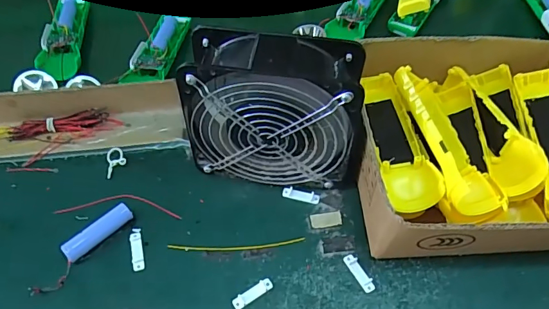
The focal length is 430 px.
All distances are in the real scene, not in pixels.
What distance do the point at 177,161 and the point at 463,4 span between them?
2.771ft

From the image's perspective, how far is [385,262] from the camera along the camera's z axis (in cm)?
39.5

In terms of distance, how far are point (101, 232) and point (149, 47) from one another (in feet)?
0.84

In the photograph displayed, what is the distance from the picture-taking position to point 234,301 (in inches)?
14.55

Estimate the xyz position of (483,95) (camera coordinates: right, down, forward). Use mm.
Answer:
(212, -60, 435)

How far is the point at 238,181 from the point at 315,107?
143mm

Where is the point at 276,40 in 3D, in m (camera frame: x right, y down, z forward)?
(0.001, -0.094, 0.354)

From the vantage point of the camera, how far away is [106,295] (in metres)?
0.38

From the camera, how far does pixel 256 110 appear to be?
0.36m

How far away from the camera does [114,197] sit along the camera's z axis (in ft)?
1.43

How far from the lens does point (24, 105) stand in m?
0.47

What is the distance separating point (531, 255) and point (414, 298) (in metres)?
0.12

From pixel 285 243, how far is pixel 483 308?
0.592ft

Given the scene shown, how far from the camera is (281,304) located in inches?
14.64

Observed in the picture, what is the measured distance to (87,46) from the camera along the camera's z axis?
62.6cm

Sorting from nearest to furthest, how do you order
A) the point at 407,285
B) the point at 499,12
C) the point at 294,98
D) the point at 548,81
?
the point at 294,98 < the point at 407,285 < the point at 548,81 < the point at 499,12

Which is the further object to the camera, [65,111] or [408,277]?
[65,111]

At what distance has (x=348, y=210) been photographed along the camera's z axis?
1.402 ft

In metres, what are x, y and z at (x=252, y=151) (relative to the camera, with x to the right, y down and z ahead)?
(-0.020, -0.003, 0.400)

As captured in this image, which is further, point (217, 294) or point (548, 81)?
point (548, 81)

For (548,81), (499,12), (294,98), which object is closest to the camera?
(294,98)

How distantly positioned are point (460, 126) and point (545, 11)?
307mm
